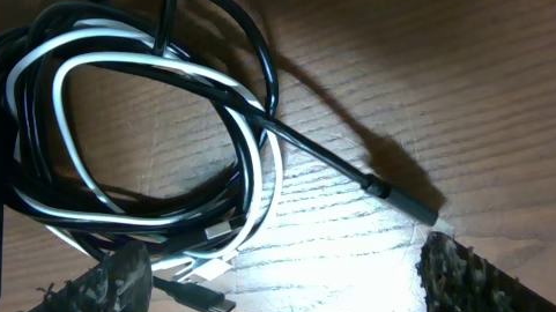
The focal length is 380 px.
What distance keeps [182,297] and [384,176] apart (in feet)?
0.359

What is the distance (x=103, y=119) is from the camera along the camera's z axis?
16.5 centimetres

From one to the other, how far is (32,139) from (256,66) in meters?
0.103

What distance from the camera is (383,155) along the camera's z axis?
157 millimetres

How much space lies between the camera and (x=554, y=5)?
131mm

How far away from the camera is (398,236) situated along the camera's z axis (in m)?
0.169

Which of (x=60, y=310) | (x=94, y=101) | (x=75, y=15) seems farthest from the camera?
(x=94, y=101)

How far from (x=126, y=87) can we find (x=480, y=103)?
145mm

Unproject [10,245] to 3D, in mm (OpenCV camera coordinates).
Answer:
(-139, 46, 195)

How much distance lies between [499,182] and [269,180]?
0.097m

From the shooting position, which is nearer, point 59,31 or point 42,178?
point 59,31

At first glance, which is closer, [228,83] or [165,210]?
[228,83]

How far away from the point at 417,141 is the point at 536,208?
5.9 centimetres

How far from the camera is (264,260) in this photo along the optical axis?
0.181 metres

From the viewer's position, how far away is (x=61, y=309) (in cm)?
6.7

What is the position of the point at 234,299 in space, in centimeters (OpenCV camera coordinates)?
(-2.2, 7.2, 19.1)

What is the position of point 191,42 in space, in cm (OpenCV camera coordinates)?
(-3.5, -4.6, 15.0)

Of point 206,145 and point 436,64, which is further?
point 206,145

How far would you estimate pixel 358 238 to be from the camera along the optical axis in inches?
6.76

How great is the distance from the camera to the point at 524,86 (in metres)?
0.142

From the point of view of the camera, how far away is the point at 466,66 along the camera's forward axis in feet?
0.465

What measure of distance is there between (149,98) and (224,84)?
0.129ft

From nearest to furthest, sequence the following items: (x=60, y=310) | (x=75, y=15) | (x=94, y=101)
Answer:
(x=60, y=310), (x=75, y=15), (x=94, y=101)
